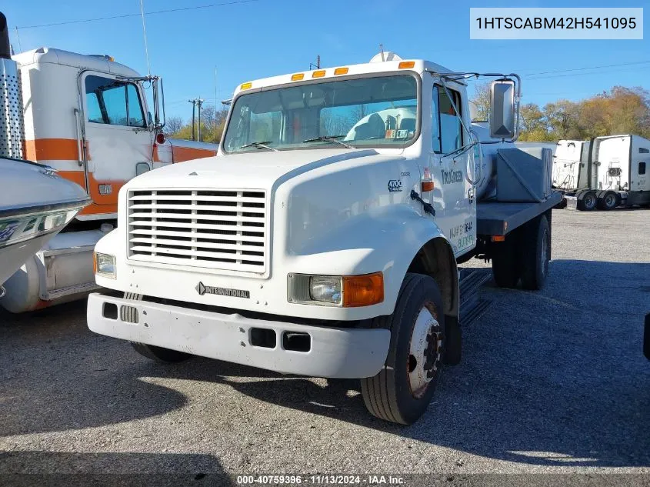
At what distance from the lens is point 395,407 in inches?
128

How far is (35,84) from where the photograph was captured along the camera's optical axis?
224 inches

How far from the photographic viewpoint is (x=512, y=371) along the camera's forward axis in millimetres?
4445

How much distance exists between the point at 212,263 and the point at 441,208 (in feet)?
6.20

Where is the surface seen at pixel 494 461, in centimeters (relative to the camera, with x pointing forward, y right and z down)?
(310, 93, 121)

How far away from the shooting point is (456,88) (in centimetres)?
463

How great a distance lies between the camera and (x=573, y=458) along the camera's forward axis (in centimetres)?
313

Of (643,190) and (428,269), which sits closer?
(428,269)

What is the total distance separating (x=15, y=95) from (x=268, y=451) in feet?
14.2

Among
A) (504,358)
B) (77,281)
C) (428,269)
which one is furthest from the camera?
(77,281)

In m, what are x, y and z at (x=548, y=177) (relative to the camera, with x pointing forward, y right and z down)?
(7.13, 2.84, -0.84)

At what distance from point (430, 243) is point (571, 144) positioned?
23999 mm

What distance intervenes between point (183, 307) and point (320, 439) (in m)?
1.15

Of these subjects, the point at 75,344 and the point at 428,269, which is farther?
the point at 75,344

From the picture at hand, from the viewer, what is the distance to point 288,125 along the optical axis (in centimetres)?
443

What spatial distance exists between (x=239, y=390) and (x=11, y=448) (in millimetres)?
1456

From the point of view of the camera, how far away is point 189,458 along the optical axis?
10.2ft

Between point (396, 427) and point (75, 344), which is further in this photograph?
point (75, 344)

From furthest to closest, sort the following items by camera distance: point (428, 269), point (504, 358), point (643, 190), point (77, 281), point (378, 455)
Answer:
point (643, 190)
point (77, 281)
point (504, 358)
point (428, 269)
point (378, 455)

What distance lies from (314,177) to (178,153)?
4513 mm

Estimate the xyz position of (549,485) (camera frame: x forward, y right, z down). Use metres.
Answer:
(2.88, 1.15, 1.24)

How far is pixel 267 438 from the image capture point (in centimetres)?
335

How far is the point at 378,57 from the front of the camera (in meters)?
4.66
